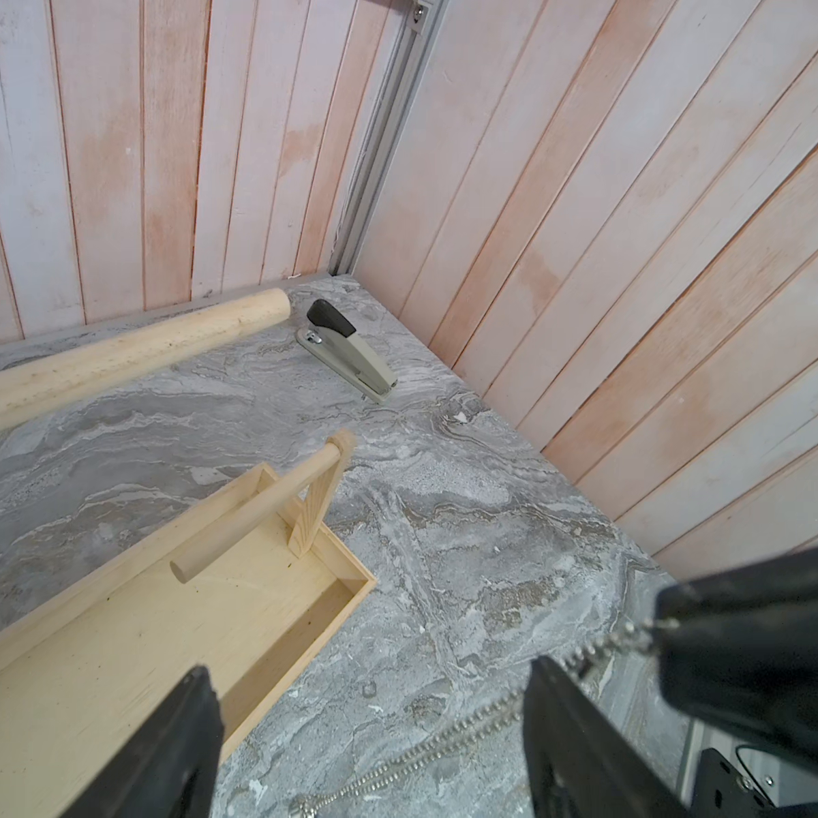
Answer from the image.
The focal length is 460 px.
- Estimate the distance between the fingertips and the jewelry display stand at 152,622.
(A) 52.6 centimetres (B) 87.4 centimetres (C) 31.7 centimetres
- (C) 31.7 centimetres
